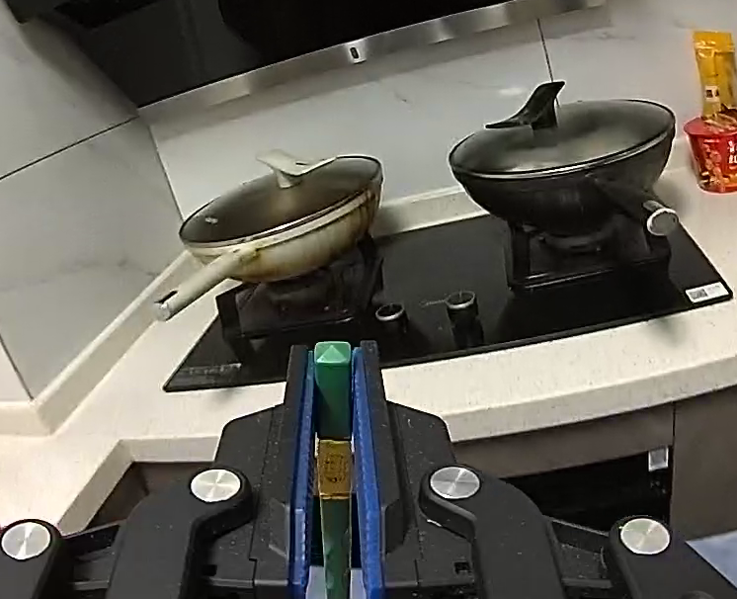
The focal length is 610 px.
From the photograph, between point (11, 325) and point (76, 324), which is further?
point (76, 324)

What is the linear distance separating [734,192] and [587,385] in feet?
1.718

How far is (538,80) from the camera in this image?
3.326ft

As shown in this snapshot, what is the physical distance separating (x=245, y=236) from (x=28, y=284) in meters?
0.341

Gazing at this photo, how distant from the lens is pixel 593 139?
69.9cm

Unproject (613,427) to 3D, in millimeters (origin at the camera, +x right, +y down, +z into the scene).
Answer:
(269, 147, 631)

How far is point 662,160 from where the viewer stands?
705 millimetres

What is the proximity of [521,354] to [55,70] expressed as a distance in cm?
85.9

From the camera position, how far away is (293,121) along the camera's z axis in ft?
3.673

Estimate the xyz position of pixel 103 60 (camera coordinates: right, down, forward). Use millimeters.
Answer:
(-477, -419, 965)

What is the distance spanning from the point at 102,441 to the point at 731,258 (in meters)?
0.866

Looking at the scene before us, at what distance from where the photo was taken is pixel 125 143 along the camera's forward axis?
1.081 metres

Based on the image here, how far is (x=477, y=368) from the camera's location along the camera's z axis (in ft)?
2.270

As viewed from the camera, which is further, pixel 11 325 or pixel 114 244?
pixel 114 244

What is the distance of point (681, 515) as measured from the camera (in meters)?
0.687

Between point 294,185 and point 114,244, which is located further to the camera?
point 114,244

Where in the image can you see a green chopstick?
(335, 589)

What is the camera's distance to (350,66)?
1.054 m
